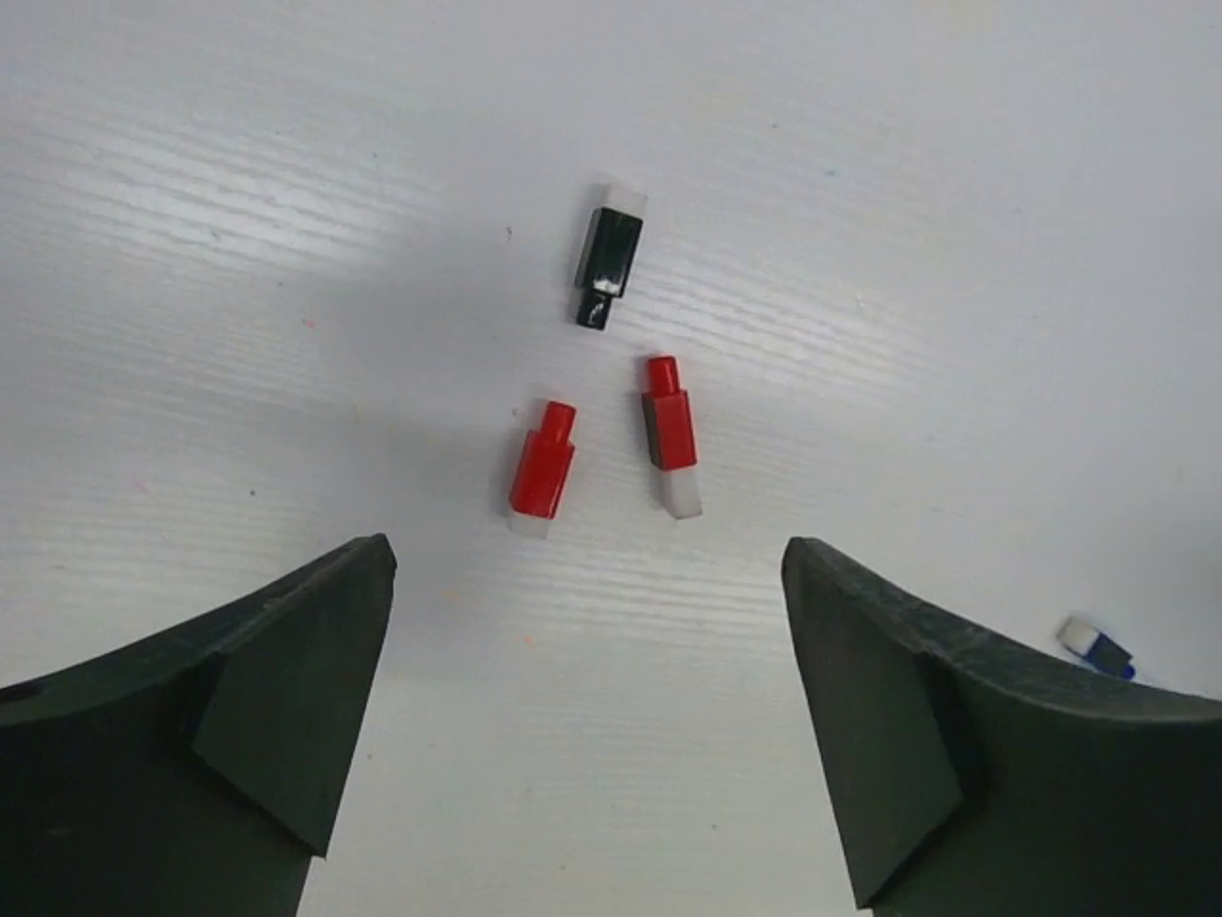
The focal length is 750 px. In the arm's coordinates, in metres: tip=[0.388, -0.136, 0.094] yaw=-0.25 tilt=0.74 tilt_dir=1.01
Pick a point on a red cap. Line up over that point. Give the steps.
Red cap: pixel (545, 459)
Spot straight below the gripper: (528, 479)
Error right in the picture ≈ 0.005 m
Error up in the picture ≈ 0.005 m
Picture right, in the arm's axes = (cos(yaw), sin(yaw)) = (cos(-0.25), sin(-0.25)) = (0.969, -0.247)
Picture up, in the arm's axes = (-sin(yaw), cos(yaw)) = (0.247, 0.969)
Move = error right × picture right + error up × picture up = 0.005 × (0.969, -0.247) + 0.005 × (0.247, 0.969) = (0.006, 0.004) m
New position = tip + move = (0.388, -0.136) + (0.006, 0.004) = (0.394, -0.132) m
Distance to move = √(0.006² + 0.004²) = 0.007 m
Lined up before the move (within 0.02 m)? 0.007 < 0.02, so yes
